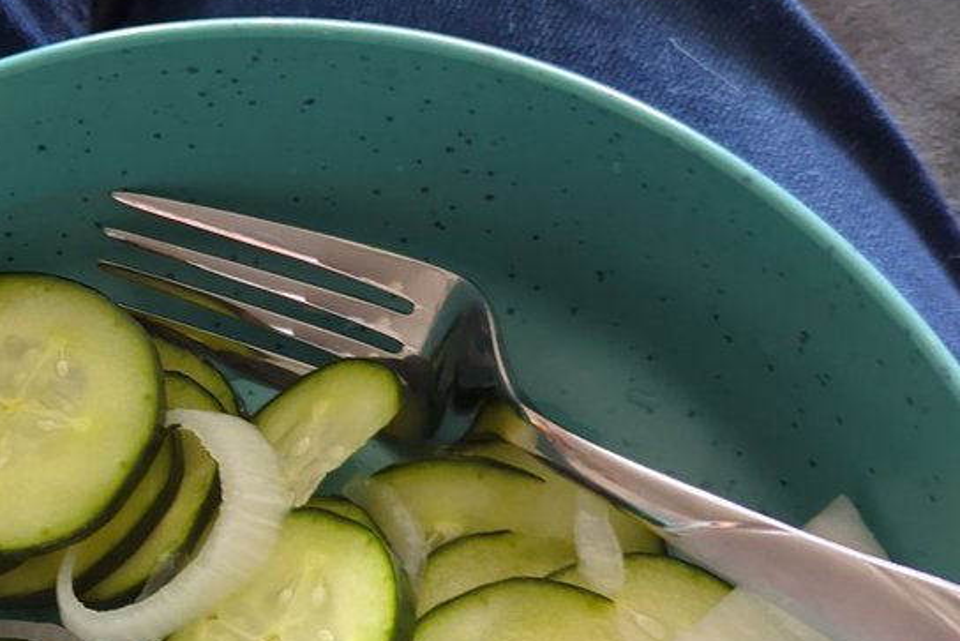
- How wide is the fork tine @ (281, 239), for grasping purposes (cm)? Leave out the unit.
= 0.4
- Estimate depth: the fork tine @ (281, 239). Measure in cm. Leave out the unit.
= 34.9
